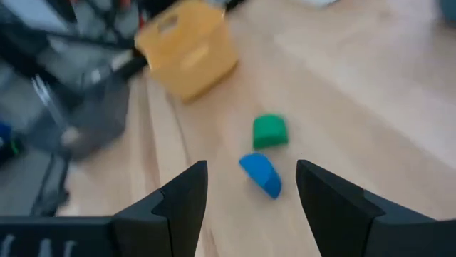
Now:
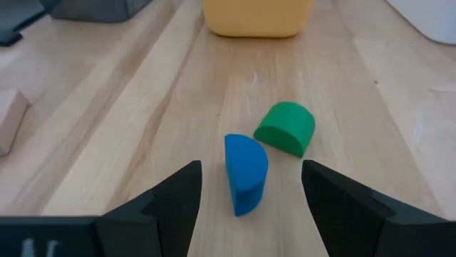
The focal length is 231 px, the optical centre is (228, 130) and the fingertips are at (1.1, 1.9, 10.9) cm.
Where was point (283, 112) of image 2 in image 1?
[261, 124]
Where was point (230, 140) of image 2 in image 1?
[243, 162]
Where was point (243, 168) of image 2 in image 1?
[260, 172]
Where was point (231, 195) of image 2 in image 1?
[264, 190]
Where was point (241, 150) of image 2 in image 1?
[252, 163]
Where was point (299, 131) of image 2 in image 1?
[277, 129]
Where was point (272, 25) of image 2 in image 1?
[218, 70]
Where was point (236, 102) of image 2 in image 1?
[231, 134]
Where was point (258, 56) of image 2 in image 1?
[223, 94]
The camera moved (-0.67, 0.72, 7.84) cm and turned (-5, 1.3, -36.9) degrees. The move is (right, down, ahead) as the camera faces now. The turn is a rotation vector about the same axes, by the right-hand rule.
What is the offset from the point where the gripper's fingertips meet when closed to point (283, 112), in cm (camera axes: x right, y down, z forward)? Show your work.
Same point in image 1: (261, 124)
Lens distortion: small
With the camera's turn undone = (261, 124) rotated by (5, -1.3, 36.9) degrees = (259, 125)
Disparity in x = 259 - 283 = -24 px
Pixels from centre = 259 - 228 = 31 px
Depth = (focal length × move right - pixels from centre × move ahead) / disparity = (231 × (-0.67) - 31 × 7.84) / (-24) = (-154.77 - 243.04) / (-24) = -397.81 / (-24) = 16.6 cm
Right of the camera = (x - centre x) × depth / focal length = (283 - 228) × 16.6 / 231 = 4.0 cm
Down from the camera = (y - centre y) × depth / focal length = (112 - 130) × 16.6 / 231 = -1.3 cm
Offset = (right, down, depth) - fingertips = (4.0, -1.3, 16.6) - (1.1, 1.9, 10.9) = (2.9, -3.2, 5.7) cm
Between the fingers? no
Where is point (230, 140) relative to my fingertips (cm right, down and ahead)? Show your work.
Same point in image 1: (243, 162)
Lens distortion: small
With the camera's turn undone = (243, 162) rotated by (5, -1.3, 36.9) degrees = (222, 144)
Disparity in x = 222 - 230 = -8 px, too small to triangulate
Estimated depth ≈ 13.2 cm
Right of the camera = (x - centre x) × depth / focal length = (230 - 228) × 13.2 / 231 = 0.1 cm
Down from the camera = (y - centre y) × depth / focal length = (140 - 130) × 13.2 / 231 = 0.6 cm
Offset = (right, down, depth) - fingertips = (0.1, 0.6, 13.2) - (1.1, 1.9, 10.9) = (-1.0, -1.3, 2.3) cm
Between the fingers? no
